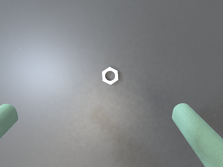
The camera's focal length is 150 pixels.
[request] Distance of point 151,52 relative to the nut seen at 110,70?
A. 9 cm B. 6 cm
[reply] B.
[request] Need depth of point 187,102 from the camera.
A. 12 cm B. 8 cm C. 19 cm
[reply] C.
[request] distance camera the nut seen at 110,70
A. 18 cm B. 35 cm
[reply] A.
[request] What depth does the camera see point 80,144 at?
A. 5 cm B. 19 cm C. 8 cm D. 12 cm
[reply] B.
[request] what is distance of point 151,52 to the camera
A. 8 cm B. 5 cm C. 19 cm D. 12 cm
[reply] C.
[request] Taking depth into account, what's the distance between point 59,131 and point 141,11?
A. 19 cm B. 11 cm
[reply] A.
